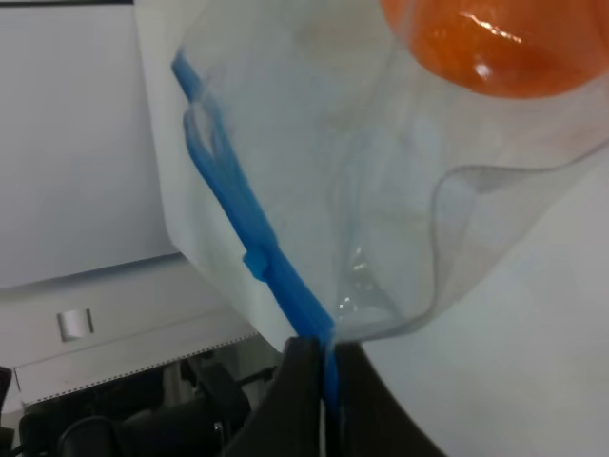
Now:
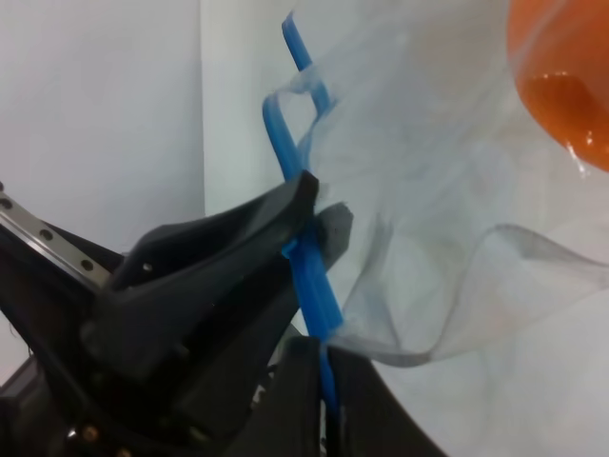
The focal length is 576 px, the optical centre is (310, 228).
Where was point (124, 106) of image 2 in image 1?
[72, 129]
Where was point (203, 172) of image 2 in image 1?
[159, 186]
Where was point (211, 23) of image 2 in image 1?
[147, 41]
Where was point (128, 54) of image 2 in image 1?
[71, 79]
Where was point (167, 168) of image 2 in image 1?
[123, 185]
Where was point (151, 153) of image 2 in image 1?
[105, 172]
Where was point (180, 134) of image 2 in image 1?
[132, 151]
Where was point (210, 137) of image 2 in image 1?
[160, 151]
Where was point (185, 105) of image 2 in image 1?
[133, 122]
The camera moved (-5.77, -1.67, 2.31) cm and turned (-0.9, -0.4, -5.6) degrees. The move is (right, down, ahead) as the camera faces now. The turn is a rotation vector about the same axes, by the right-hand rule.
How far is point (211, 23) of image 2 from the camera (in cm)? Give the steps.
Match in image 1: (147, 41)
Lens distortion: small
Corrected for the turn = (147, 41) rotated by (0.9, 0.4, 5.6) degrees = (170, 16)
Disparity in x = 170 − 211 = -41 px
Pixels from centre = 170 − 310 = -140 px
Depth = (focal length × move right − pixels from centre × move ahead) / disparity = (576 × (-5.77) − (-140) × 2.31) / (-41) = (-3323.52 − (-323.4)) / (-41) = -3000.12 / (-41) = 73.2 cm
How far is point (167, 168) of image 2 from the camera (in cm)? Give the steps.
Match in image 1: (123, 185)
Lens distortion: small
Corrected for the turn = (123, 185) rotated by (0.9, 0.4, 5.6) degrees = (133, 158)
Disparity in x = 133 − 167 = -34 px
Pixels from centre = 133 − 310 = -177 px
Depth = (focal length × move right − pixels from centre × move ahead) / disparity = (576 × (-5.77) − (-177) × 2.31) / (-34) = (-3323.52 − (-408.87)) / (-34) = -2914.65 / (-34) = 85.7 cm
